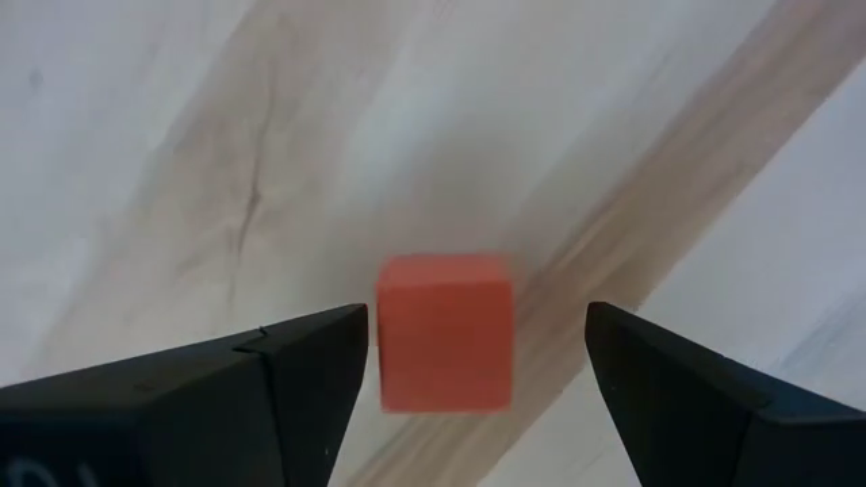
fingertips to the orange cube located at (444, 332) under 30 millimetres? yes
